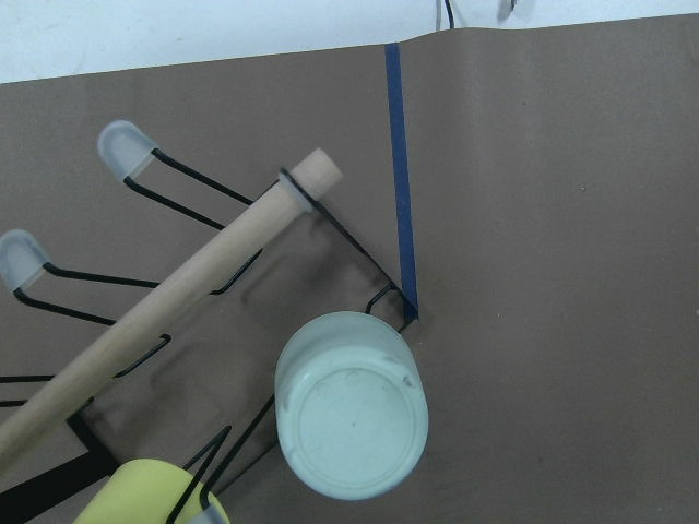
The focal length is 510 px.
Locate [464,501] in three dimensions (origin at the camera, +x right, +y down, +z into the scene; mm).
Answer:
(75, 156, 334)

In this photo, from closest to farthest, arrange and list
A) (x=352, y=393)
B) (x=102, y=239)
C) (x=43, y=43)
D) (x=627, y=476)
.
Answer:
(x=352, y=393) < (x=627, y=476) < (x=102, y=239) < (x=43, y=43)

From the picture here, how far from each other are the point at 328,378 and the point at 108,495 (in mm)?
131

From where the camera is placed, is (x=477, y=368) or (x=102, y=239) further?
(x=102, y=239)

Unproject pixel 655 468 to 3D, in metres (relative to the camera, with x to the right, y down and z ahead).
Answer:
(0.196, 0.131, 0.325)

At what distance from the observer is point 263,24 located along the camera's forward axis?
484 mm

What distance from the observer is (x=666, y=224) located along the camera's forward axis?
1.106 feet

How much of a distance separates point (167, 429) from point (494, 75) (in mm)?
337

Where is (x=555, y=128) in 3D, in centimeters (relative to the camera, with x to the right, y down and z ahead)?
(14.1, -9.4, 34.9)

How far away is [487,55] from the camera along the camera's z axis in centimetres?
35.7

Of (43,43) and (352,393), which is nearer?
(352,393)

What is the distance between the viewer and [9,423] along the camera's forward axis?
18.7cm

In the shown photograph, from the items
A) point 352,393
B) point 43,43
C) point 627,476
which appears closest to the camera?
point 352,393

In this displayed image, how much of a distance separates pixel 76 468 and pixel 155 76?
27.8 cm

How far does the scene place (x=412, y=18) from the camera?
0.472 meters

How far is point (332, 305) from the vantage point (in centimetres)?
35.3

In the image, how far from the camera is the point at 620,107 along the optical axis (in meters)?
0.346

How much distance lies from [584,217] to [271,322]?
22.6 centimetres

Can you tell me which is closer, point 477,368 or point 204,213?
point 477,368

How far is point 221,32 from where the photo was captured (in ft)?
1.598

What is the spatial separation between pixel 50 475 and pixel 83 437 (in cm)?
6.0

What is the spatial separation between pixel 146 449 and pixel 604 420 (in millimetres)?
310

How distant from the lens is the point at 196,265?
17.5cm
